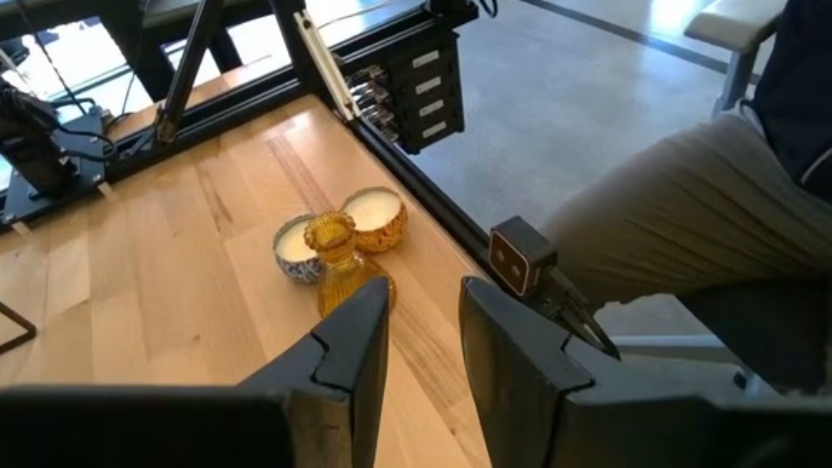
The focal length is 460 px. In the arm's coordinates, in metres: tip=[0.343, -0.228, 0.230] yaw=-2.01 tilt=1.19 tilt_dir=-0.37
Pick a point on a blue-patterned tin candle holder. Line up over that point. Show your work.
Blue-patterned tin candle holder: pixel (297, 258)
Where the gripper would land: below the image
Offset right in the image: about -0.126 m
Offset up in the image: about 0.220 m
Image right, in the arm's axes = (cos(yaw), sin(yaw)) = (cos(-2.01), sin(-2.01)) = (-0.425, -0.905)
Image up, in the arm's axes = (-sin(yaw), cos(yaw)) = (0.905, -0.425)
Move = offset right * image right + offset up * image up = -0.126 * (-0.425, -0.905) + 0.220 * (0.905, -0.425) = (0.253, 0.021) m
Goal = tip + move = (0.343, -0.228) + (0.253, 0.021) = (0.596, -0.207) m
Distance to move = sqrt(0.253^2 + 0.021^2) = 0.254 m
Lined up already (within 0.02 m)? 0.254 >= 0.02, so no
